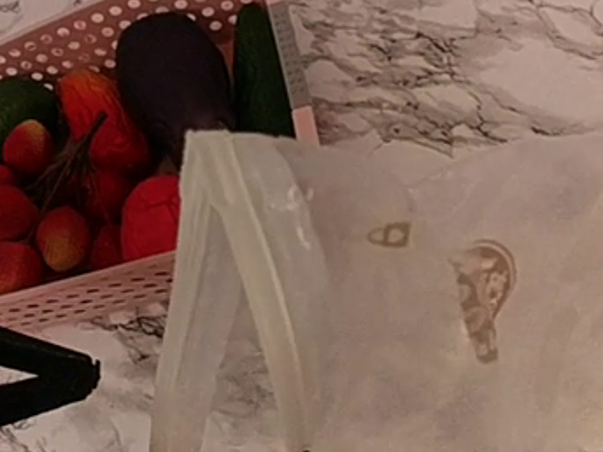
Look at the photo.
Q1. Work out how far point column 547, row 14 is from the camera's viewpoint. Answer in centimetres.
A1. About 39.4 cm

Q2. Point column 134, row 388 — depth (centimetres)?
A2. About 36.8 cm

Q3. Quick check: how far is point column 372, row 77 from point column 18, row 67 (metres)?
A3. About 0.272 m

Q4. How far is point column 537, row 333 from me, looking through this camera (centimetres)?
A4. About 30.2 cm

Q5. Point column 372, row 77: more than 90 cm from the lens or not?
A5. No

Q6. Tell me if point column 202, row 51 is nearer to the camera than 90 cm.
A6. Yes

